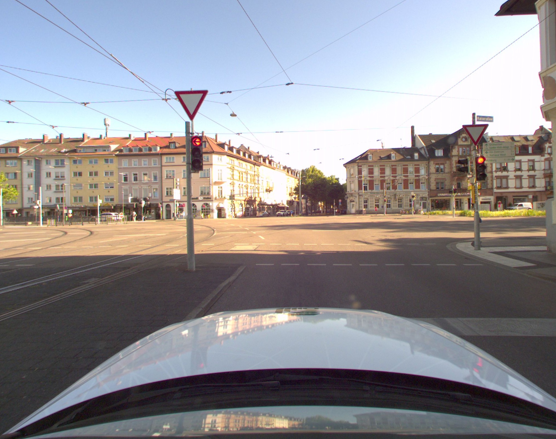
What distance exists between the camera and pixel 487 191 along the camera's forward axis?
5409 cm

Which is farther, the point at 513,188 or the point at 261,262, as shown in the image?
the point at 513,188

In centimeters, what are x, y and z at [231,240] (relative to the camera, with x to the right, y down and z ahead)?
(-210, 92, 1260)

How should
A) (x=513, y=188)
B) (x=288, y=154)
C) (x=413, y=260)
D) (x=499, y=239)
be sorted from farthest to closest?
(x=513, y=188)
(x=288, y=154)
(x=499, y=239)
(x=413, y=260)

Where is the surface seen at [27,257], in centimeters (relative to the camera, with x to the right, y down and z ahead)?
(-821, 120, 935)

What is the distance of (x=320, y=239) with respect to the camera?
12.2 m

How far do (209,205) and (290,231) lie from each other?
2000 inches

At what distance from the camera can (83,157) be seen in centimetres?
6054

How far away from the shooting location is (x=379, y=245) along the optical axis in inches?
400

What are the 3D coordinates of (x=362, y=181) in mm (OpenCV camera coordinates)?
(18365, -8107, 56179)

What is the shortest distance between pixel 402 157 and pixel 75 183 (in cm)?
7199

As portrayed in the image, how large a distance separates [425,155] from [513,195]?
20.1m

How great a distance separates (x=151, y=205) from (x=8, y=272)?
5582 cm

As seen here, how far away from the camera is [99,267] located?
23.6ft

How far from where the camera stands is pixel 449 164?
54494mm

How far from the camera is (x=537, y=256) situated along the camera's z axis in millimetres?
6950

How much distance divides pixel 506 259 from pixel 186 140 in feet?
29.6

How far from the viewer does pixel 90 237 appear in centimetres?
1605

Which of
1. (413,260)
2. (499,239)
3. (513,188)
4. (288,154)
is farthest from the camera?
(513,188)

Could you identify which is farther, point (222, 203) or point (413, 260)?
point (222, 203)

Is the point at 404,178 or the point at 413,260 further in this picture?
the point at 404,178

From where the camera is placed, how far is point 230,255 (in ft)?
27.7

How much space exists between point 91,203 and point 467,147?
82387mm
